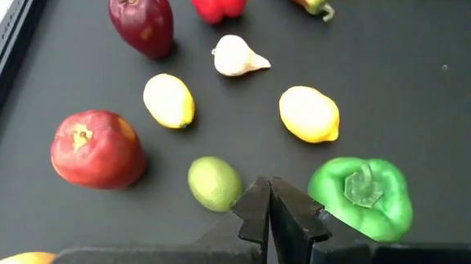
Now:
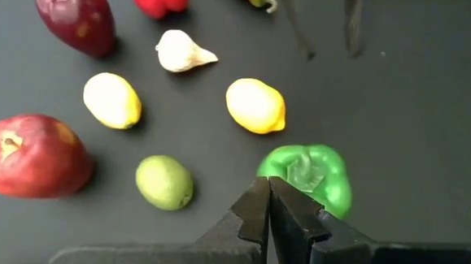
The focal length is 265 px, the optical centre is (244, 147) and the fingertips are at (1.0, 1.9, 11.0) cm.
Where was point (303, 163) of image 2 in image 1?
[364, 176]
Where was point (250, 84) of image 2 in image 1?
[304, 92]
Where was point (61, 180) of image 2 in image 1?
[120, 173]
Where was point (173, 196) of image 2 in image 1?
[223, 198]
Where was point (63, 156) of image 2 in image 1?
[124, 151]
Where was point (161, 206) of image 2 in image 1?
[210, 207]
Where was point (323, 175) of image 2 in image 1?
[382, 190]
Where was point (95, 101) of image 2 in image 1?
[153, 100]
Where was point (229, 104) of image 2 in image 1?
[282, 111]
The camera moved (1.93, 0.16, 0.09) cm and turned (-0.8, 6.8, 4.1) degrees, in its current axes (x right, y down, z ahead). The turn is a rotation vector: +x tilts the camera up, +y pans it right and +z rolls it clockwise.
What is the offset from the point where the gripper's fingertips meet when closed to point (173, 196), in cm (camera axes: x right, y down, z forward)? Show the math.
In image 1: (223, 198)
Lens distortion: small
Without the rotation = (223, 198) rotated by (0.8, -6.8, -4.1) degrees = (195, 197)
Disparity in x = 195 - 173 = 22 px
Pixels from centre = 195 - 244 = -49 px
Depth = (focal length * move right - pixels from centre * move ahead) / disparity = (265 * 1.93 - (-49) * 0.09) / 22 = (511.45 - (-4.41)) / 22 = 515.86 / 22 = 23.4 cm
Right of the camera = (x - centre x) * depth / focal length = (173 - 244) * 23.4 / 265 = -6.3 cm
Down from the camera = (y - centre y) * depth / focal length = (196 - 147) * 23.4 / 265 = 4.3 cm
From the fingertips = (right, down, depth) - fingertips = (-6.3, 4.3, 23.4) - (1.0, 1.9, 11.0) = (-7.3, 2.4, 12.4) cm
Between the fingers? no
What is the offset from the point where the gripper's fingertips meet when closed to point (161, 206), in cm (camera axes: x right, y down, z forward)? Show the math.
In image 1: (210, 207)
Lens distortion: small
Without the rotation = (210, 207) rotated by (0.8, -6.8, -4.1) degrees = (182, 208)
Disparity in x = 182 - 161 = 21 px
Pixels from centre = 182 - 244 = -62 px
Depth = (focal length * move right - pixels from centre * move ahead) / disparity = (265 * 1.93 - (-62) * 0.09) / 21 = (511.45 - (-5.58)) / 21 = 517.03 / 21 = 24.6 cm
Right of the camera ~ -7.8 cm
Down from the camera ~ 5.6 cm
From the fingertips = (right, down, depth) - fingertips = (-7.8, 5.6, 24.6) - (1.0, 1.9, 11.0) = (-8.8, 3.7, 13.6) cm
Between the fingers? no
